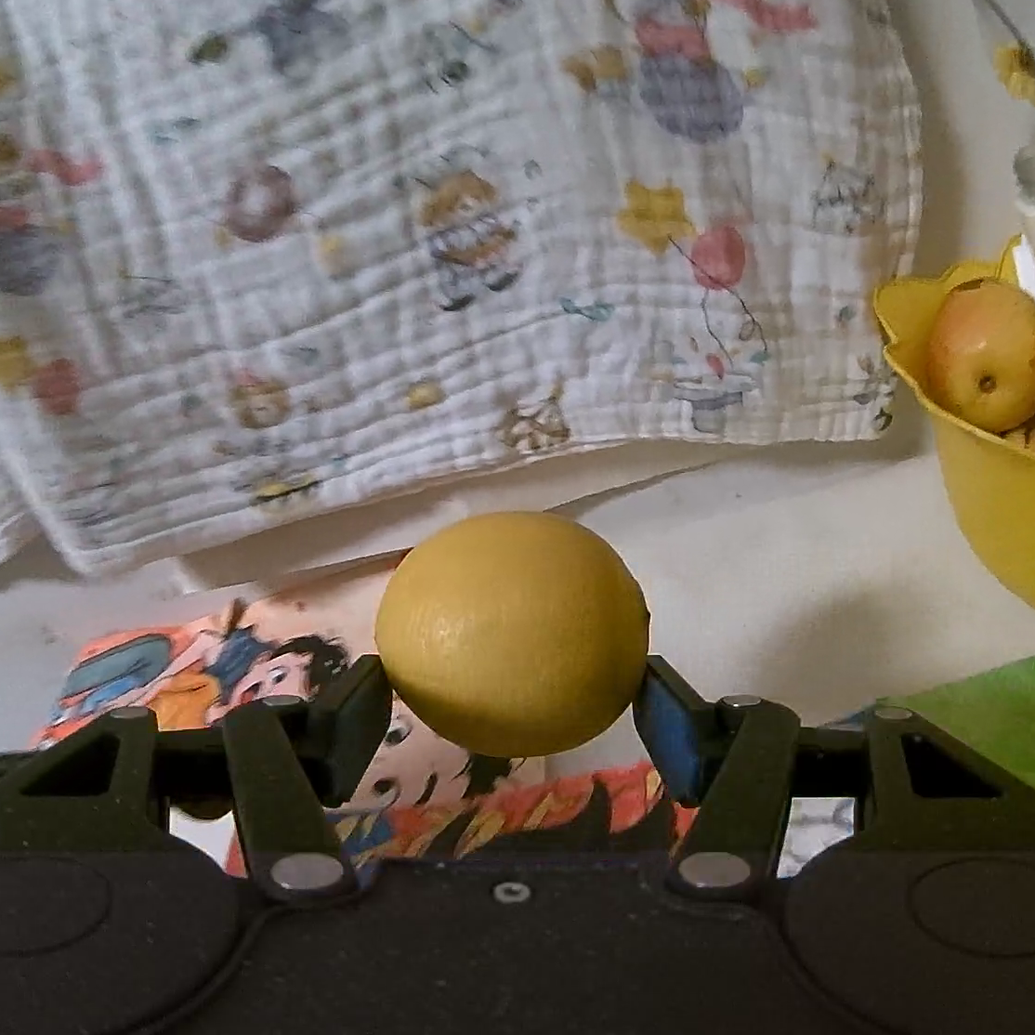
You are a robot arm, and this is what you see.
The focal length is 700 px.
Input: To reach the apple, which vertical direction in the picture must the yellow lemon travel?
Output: Up.
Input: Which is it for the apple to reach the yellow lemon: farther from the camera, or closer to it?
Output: Closer.
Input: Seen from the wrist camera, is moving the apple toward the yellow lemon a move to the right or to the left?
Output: Left.
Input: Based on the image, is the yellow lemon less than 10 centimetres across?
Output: Yes.
